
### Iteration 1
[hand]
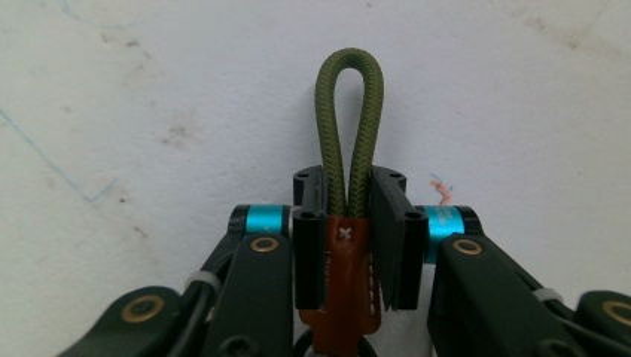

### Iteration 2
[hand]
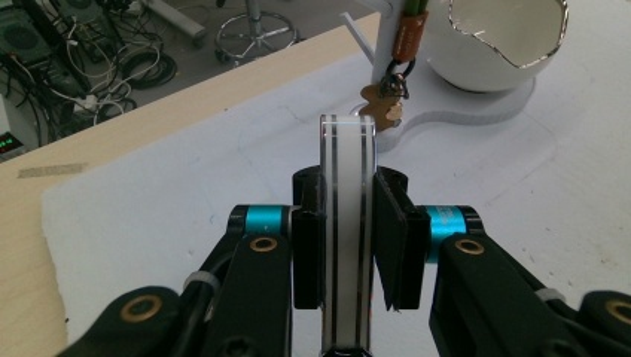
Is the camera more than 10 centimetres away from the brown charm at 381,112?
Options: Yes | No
Yes
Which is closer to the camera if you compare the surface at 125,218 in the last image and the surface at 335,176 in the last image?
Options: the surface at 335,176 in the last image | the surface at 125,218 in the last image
the surface at 335,176 in the last image
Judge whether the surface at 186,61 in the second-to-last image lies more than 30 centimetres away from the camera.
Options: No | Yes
No
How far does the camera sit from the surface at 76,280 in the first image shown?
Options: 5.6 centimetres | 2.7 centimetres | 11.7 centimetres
11.7 centimetres
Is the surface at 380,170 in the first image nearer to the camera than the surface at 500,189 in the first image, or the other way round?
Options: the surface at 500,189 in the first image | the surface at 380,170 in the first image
the surface at 380,170 in the first image
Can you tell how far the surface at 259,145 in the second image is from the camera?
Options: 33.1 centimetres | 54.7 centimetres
33.1 centimetres
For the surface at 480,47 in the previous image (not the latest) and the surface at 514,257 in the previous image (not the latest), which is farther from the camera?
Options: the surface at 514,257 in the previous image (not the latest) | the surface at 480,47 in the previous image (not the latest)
the surface at 480,47 in the previous image (not the latest)
